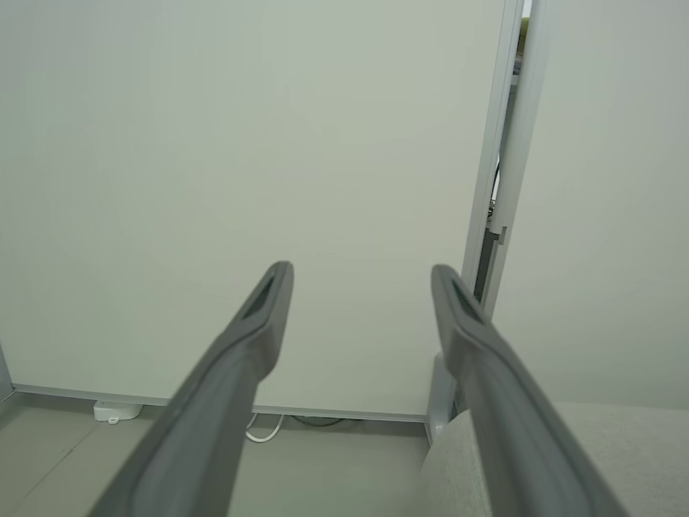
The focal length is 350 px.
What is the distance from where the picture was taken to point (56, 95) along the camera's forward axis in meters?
0.58

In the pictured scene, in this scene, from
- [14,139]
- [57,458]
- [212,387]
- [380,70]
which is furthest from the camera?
[57,458]

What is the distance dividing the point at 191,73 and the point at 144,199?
230mm

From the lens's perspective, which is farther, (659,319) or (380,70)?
(659,319)

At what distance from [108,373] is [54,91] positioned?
54.7 cm

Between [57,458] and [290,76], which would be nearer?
[290,76]

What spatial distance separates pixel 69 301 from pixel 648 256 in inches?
43.25

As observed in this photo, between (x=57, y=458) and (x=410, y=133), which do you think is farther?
(x=57, y=458)

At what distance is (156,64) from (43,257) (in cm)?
42.8

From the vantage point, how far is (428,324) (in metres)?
0.67

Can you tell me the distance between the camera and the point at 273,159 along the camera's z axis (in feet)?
1.95

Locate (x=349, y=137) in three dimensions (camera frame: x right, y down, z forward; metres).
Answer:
(0.008, -0.198, 0.574)

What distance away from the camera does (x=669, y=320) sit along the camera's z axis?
0.62 m

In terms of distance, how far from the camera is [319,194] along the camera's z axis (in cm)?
60.8

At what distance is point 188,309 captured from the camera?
693 mm

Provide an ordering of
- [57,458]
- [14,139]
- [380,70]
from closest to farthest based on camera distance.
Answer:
[380,70], [14,139], [57,458]

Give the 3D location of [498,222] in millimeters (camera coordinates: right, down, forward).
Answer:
(270, -62, 602)

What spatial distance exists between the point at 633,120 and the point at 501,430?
0.68 m

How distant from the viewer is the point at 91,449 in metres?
0.73

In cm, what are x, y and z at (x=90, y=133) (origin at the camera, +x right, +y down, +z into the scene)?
(-42.8, -21.0, 60.1)

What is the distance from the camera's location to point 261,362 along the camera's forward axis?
0.08m

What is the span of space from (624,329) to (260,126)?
30.28 inches

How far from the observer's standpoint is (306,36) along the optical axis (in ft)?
1.74
